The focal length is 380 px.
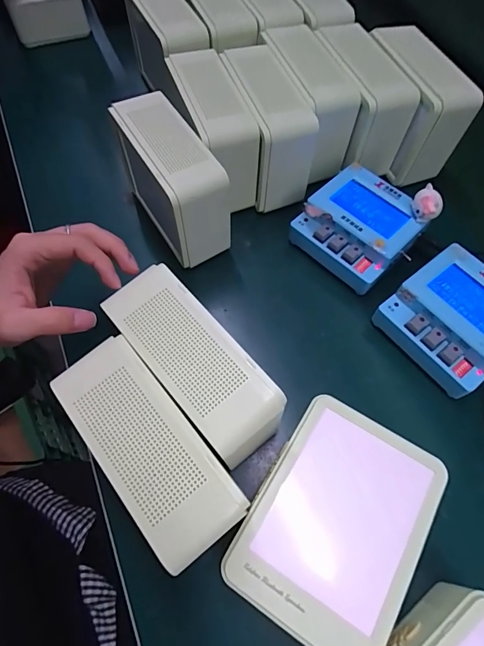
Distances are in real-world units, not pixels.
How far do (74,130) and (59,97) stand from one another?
0.248 feet

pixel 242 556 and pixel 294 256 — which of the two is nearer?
pixel 242 556

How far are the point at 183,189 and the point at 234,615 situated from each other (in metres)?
0.33

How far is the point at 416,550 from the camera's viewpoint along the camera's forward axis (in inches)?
9.54

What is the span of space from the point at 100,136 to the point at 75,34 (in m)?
0.18

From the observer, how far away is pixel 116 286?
0.28 m

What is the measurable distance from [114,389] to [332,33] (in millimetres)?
448

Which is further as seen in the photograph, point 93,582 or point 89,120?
point 89,120

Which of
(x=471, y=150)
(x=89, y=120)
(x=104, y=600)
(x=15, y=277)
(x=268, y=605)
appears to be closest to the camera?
(x=268, y=605)

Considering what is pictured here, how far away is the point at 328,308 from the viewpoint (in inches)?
15.24

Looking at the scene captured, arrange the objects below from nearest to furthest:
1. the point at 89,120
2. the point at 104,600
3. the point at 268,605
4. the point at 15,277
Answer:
the point at 268,605 < the point at 15,277 < the point at 104,600 < the point at 89,120

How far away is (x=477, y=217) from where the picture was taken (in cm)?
53.0

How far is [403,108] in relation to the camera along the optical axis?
0.38 meters

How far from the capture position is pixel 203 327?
0.26 m

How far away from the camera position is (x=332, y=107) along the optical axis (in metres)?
0.37

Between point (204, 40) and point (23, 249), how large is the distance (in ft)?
1.24

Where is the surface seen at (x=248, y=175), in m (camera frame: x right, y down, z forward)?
(0.007, -0.150, 0.392)

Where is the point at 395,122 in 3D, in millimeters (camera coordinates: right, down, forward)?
(155, -201, 387)

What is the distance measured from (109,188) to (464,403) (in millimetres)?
835

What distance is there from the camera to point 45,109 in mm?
743

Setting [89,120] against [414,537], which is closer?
[414,537]

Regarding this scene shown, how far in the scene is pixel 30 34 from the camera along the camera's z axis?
58.2cm

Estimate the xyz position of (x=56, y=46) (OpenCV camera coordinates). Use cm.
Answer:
(-29.0, -43.3, 60.3)
